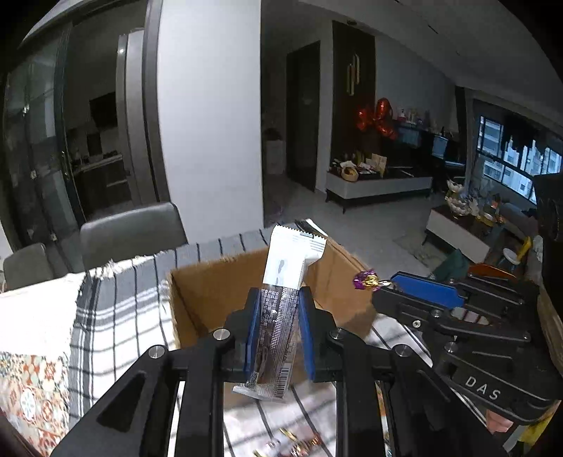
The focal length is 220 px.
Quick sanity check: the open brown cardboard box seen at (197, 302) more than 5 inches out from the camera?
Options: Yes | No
Yes
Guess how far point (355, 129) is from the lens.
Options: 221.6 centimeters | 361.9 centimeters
221.6 centimeters
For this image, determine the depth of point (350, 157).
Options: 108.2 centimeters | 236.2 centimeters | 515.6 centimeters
236.2 centimeters
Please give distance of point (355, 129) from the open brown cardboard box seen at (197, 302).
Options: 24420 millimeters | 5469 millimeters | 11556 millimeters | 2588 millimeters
2588 millimeters
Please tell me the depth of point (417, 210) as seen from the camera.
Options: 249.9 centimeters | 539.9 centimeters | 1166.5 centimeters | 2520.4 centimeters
249.9 centimeters
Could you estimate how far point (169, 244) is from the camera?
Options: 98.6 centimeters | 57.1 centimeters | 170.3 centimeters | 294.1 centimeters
57.1 centimeters
